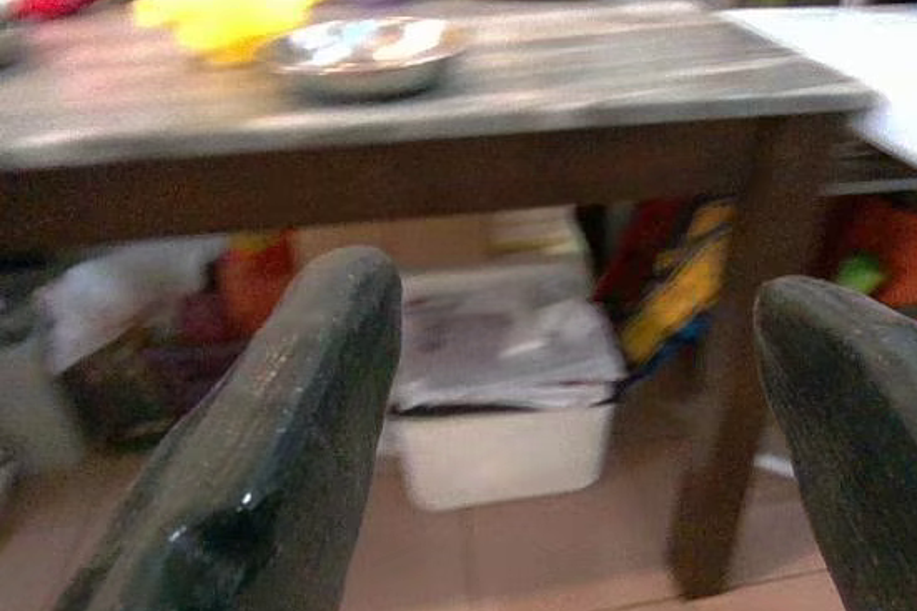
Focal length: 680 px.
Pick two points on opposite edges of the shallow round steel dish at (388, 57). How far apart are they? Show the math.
Physical size ≈ 15.4 cm
Edge pixels: (267, 65), (460, 53)
Size in pixels = sqrt((460 - 267)^2 + (65 - 53)^2) = 193 px
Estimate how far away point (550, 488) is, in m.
1.043
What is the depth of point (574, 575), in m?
0.943
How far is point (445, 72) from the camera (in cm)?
55.2
